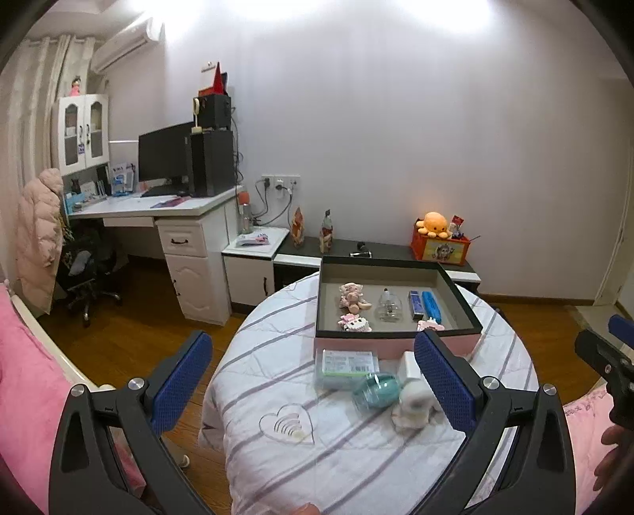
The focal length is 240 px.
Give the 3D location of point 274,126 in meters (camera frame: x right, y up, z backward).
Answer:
(-0.223, 0.818, -1.312)

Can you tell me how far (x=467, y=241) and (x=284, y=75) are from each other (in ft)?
4.833

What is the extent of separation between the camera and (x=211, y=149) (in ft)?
3.722

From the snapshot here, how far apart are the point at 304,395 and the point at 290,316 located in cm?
17.1

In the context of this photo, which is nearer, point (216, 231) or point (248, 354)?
point (248, 354)

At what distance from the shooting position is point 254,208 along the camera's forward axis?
1.559 meters

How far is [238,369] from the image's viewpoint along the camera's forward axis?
0.326 meters

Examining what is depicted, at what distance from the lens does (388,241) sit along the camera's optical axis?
5.009 feet

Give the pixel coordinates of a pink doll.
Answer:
(351, 295)

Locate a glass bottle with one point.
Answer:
[388,309]

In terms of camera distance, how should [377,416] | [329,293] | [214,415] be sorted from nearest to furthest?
[377,416] → [214,415] → [329,293]

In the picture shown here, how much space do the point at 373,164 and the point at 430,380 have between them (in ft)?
4.688

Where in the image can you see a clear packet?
(347, 367)

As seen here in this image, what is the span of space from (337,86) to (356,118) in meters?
0.232

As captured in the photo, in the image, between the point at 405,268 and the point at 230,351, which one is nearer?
the point at 230,351

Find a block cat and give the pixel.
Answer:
(356, 323)

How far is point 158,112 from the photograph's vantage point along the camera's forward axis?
4.376 feet

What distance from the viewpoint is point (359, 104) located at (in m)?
1.183

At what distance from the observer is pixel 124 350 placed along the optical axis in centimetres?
108.8

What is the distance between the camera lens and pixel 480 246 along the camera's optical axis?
4.669ft

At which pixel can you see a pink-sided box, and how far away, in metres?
(396, 341), 0.335 metres

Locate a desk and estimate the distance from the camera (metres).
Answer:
[159,210], 1.067 metres

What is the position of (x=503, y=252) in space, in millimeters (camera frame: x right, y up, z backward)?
(1431, 65, -1400)
